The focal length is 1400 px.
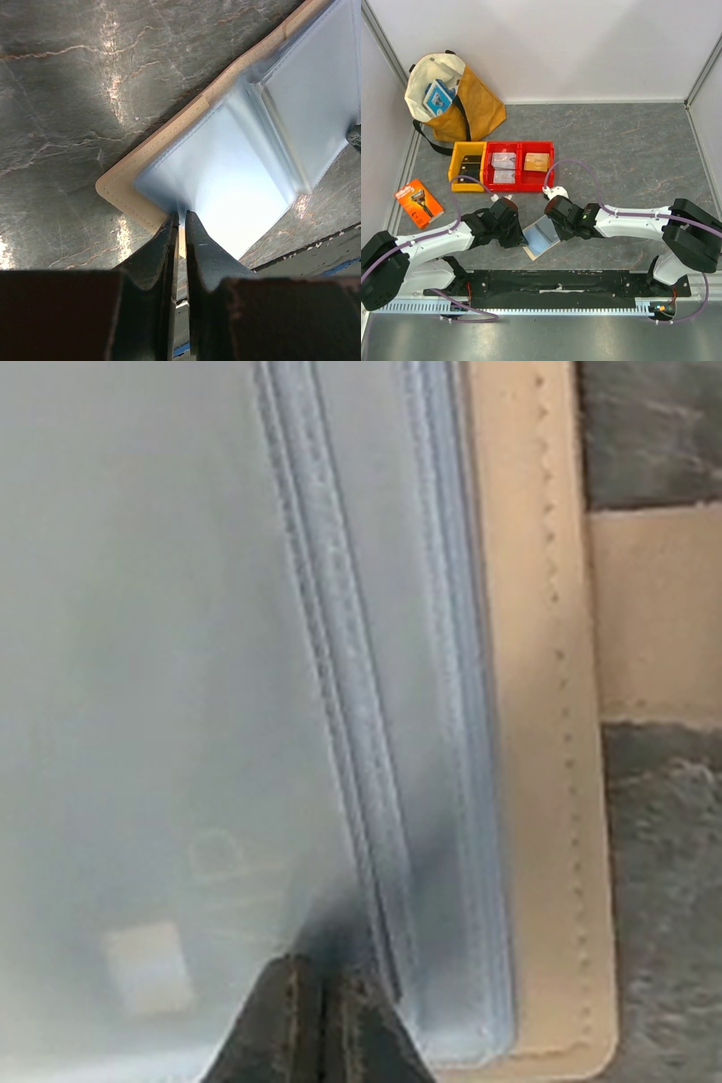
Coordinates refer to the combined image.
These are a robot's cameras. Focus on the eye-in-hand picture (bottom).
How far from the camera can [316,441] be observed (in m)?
0.139

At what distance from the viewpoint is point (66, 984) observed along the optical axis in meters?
0.155

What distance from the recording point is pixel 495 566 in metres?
0.142

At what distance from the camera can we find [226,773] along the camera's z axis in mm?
147

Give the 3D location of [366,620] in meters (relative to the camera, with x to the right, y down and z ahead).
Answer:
(0.000, -0.010, 0.143)

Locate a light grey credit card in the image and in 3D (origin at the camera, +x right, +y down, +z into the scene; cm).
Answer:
[40,684], at (-3.3, -0.4, 14.6)

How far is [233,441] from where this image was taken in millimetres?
139

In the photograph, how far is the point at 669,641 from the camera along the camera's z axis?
0.472ft

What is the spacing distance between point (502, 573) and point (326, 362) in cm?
2.7

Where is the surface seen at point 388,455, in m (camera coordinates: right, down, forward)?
(0.003, -0.026, 0.139)

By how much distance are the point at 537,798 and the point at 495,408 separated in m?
0.040

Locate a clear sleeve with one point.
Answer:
(23, 612)

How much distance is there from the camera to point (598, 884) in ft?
0.494

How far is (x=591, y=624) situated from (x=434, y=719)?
19mm

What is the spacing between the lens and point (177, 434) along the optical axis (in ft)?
0.457

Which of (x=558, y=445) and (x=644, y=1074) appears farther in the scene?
(x=644, y=1074)

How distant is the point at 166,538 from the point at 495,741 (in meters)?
0.039
